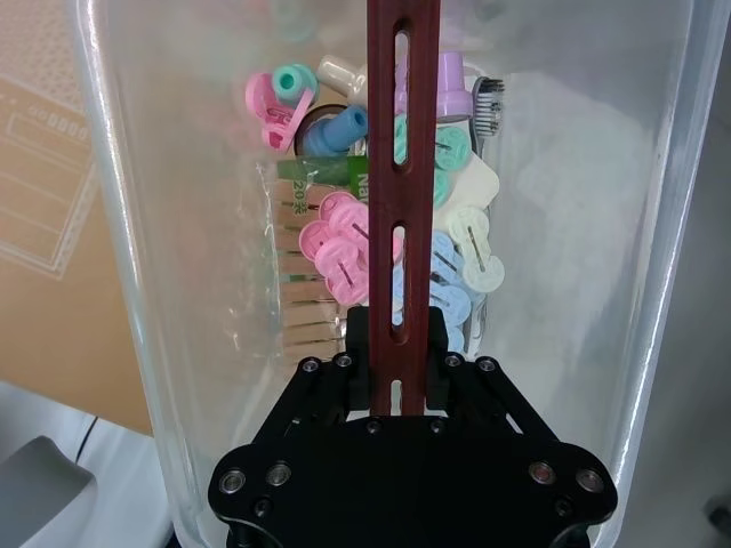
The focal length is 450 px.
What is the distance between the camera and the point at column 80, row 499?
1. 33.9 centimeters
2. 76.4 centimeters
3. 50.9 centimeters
3
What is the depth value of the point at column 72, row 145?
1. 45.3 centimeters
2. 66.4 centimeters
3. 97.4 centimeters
1
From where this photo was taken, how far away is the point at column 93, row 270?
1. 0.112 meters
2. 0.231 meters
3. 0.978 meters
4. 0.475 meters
4
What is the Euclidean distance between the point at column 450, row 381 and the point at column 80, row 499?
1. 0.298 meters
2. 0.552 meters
2
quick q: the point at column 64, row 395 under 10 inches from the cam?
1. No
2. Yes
1
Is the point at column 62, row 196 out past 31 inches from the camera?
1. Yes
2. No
2
